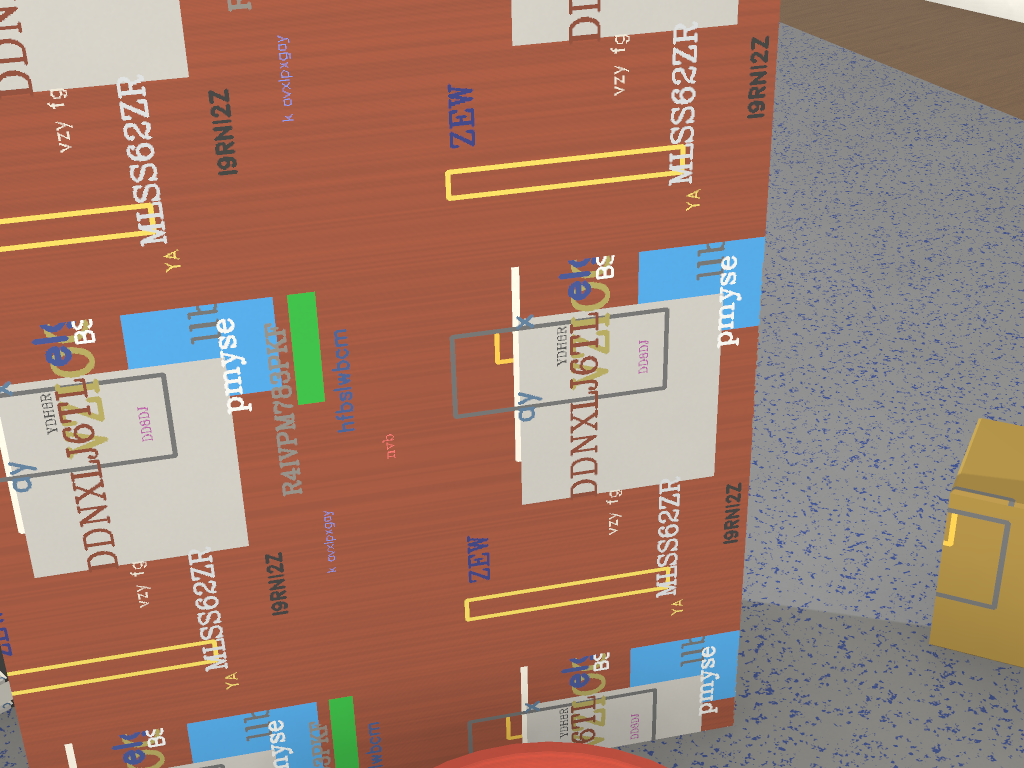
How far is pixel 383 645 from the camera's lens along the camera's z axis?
1.134 ft

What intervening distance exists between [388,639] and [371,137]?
4.49 inches

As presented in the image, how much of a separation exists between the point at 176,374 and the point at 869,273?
0.345m

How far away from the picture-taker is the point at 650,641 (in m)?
0.363

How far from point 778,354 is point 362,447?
0.812ft

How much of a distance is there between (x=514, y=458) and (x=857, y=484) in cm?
17.2

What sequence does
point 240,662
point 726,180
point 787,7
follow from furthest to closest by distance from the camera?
point 787,7 > point 240,662 > point 726,180

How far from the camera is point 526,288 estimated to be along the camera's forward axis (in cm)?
31.0

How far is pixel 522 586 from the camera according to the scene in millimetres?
346

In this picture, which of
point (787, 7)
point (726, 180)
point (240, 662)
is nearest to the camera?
point (726, 180)

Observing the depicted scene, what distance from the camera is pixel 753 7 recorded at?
0.959ft

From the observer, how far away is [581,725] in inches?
14.58

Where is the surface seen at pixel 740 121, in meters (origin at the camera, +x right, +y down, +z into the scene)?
(0.043, -0.049, 0.303)

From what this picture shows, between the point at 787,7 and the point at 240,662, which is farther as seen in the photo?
the point at 787,7

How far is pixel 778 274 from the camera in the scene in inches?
23.09

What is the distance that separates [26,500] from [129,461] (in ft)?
0.069

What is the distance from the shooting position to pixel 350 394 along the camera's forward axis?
0.313 meters

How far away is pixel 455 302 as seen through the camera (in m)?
0.308

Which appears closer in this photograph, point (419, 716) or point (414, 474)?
point (414, 474)

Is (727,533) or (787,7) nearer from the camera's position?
(727,533)

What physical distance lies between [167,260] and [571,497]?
9.9 cm

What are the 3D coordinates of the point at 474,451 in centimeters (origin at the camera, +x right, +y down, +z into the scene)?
(-0.8, 1.4, 32.6)

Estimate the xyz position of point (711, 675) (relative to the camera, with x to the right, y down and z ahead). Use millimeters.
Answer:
(46, 67, 372)
